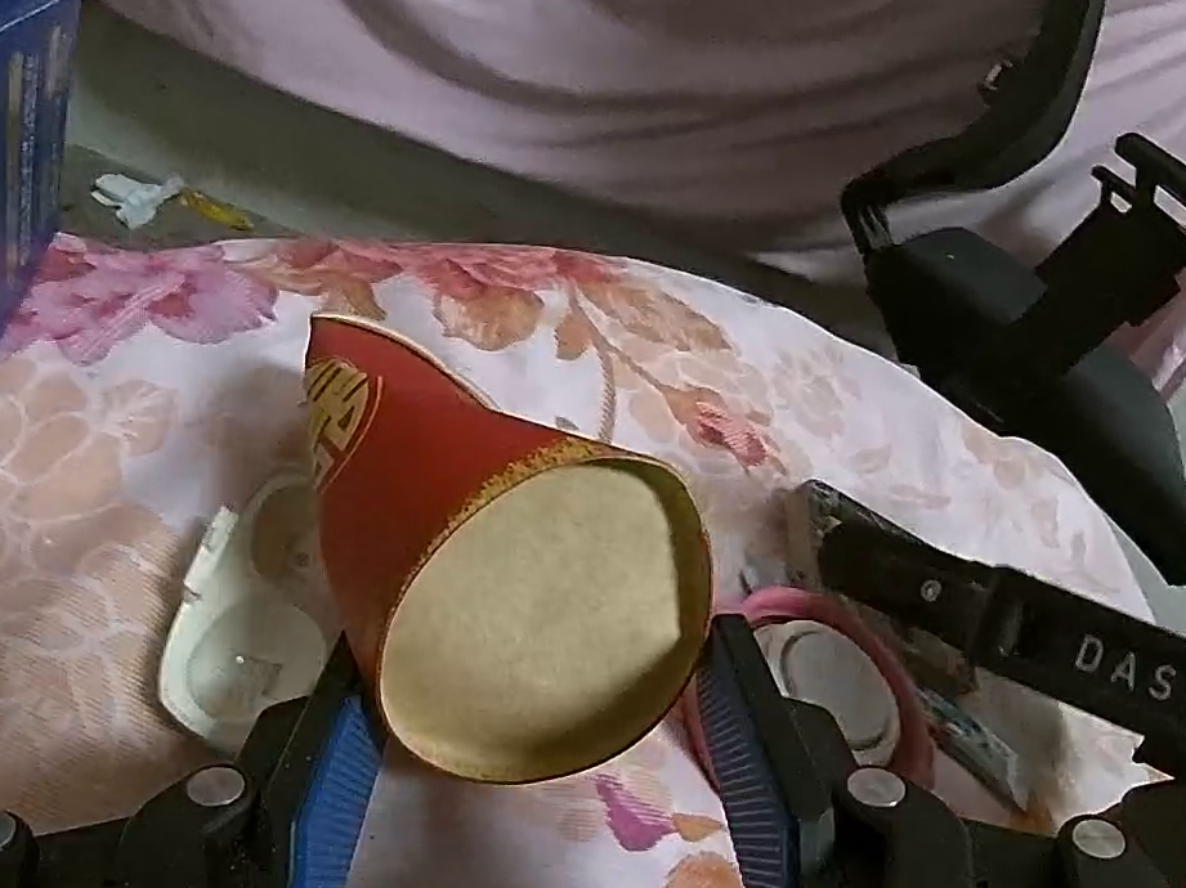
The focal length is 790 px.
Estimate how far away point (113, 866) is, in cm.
6.3
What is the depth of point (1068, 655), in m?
0.12
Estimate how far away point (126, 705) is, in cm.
11.0
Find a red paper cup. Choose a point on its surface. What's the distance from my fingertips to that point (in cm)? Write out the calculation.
Where the fingertips would meet: pixel (536, 640), depth ≈ 13.1 cm
Red paper cup: pixel (517, 573), depth ≈ 10.3 cm
Ahead = object depth - fingertip depth = 10.3 - 13.1 = -2.8 cm
Right of the fingertips ≈ -0.2 cm
Down from the fingertips ≈ -1.7 cm
Distance = √(ahead² + right² + down²) = √((-2.8)² + (-0.2)² + (-1.7)²) = 3.3 cm
